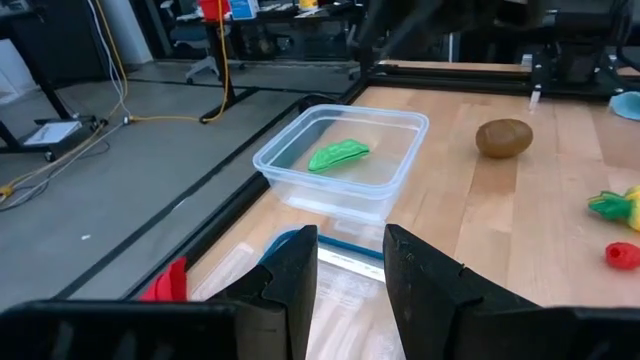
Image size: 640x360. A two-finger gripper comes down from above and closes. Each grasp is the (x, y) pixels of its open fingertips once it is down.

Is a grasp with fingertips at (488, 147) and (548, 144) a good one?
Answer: No

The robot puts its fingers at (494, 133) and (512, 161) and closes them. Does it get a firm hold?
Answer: Yes

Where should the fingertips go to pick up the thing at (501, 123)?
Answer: [[471, 147], [534, 145]]

